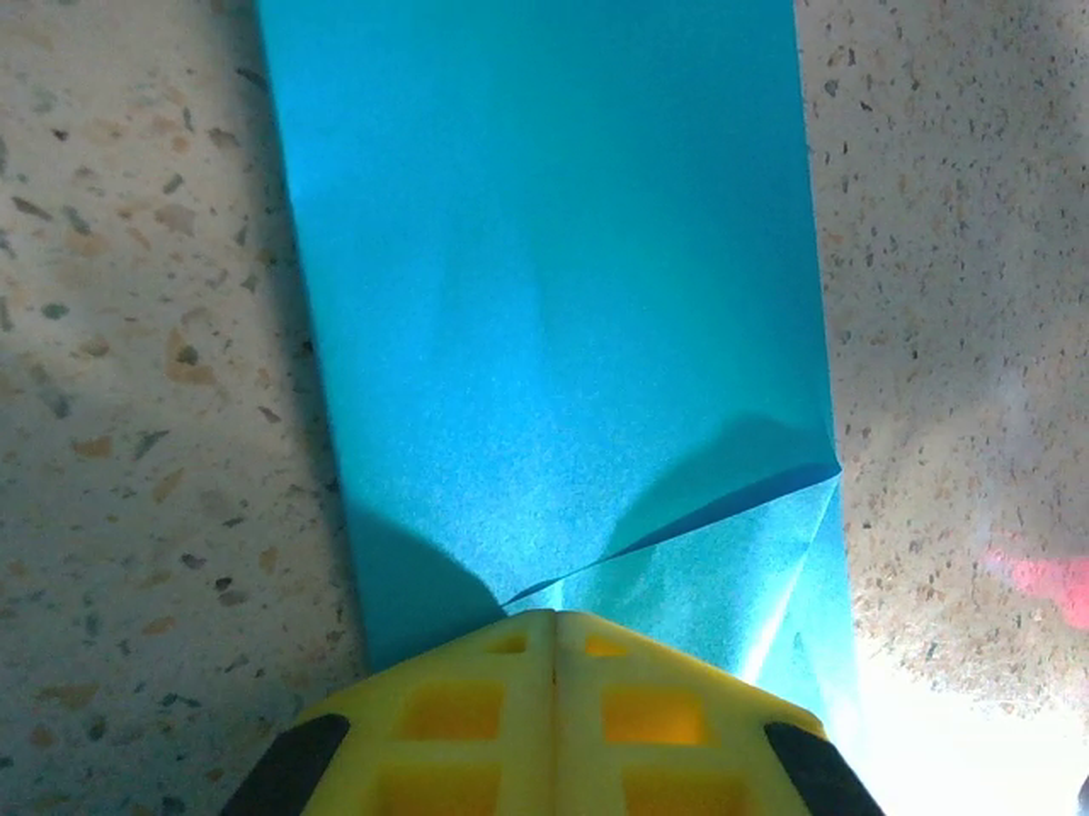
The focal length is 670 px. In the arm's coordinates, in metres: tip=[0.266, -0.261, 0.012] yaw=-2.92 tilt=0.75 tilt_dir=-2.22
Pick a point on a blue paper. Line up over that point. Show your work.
Blue paper: pixel (545, 289)
Where the gripper would land: (543, 644)
Offset right in the picture ≈ 0.000 m
Offset up in the picture ≈ 0.050 m
Picture right, in the arm's axes = (cos(yaw), sin(yaw)) = (cos(-2.92), sin(-2.92)) = (-0.976, -0.220)
Picture up, in the arm's axes = (-sin(yaw), cos(yaw)) = (0.220, -0.976)
Move = offset right × picture right + offset up × picture up = 0.000 × (-0.976, -0.220) + 0.050 × (0.220, -0.976) = (0.011, -0.049) m
Goal = tip + move = (0.266, -0.261) + (0.011, -0.049) = (0.277, -0.310) m
Distance to move = √(0.011² + (-0.049)²) = 0.050 m
Already lined up (within 0.02 m)? 0.050 ≥ 0.02, so no
